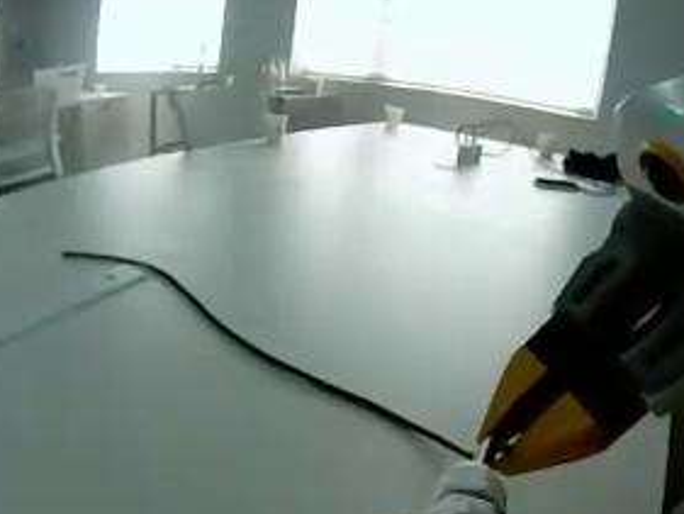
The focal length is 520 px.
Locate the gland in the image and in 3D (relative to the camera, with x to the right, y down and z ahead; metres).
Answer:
(461,510), at (0.025, 0.057, 0.104)

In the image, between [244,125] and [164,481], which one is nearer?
[164,481]

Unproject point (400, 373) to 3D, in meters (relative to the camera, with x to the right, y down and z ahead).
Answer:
(0.049, 0.101, 0.436)

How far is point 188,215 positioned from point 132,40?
13.650ft

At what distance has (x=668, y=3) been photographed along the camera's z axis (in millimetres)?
1825

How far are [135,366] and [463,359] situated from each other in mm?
300

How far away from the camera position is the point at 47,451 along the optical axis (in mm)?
317

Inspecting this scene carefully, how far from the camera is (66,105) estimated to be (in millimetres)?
3013

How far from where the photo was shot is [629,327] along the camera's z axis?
0.201 m

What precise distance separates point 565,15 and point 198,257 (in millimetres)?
2340

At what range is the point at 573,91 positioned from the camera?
230.7 centimetres

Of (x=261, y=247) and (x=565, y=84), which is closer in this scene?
(x=261, y=247)

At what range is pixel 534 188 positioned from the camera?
47.07 inches

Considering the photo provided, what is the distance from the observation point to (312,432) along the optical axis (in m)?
0.362

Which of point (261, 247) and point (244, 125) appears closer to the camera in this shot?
point (261, 247)

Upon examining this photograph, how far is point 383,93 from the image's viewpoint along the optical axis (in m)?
2.835

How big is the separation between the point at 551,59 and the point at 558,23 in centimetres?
20.0

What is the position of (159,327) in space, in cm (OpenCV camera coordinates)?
(-18.4, 6.6, 49.1)
